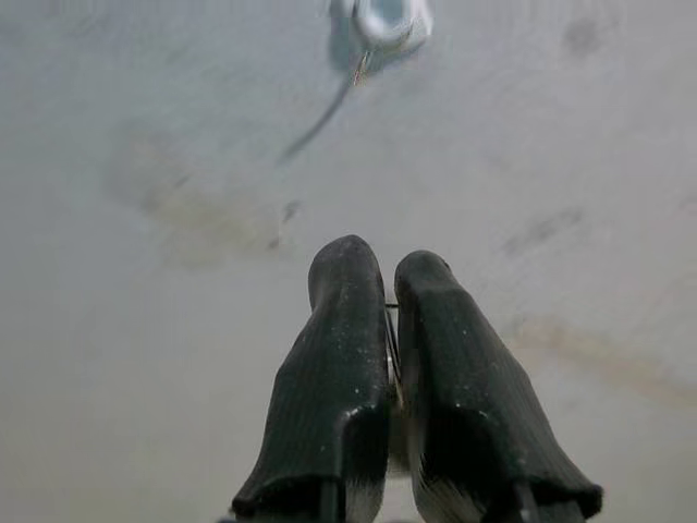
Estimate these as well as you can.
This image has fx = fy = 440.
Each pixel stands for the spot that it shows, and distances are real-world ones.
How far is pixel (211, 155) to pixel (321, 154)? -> 60 mm.
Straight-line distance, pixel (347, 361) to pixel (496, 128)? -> 202 mm.
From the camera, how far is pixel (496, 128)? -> 229 mm.
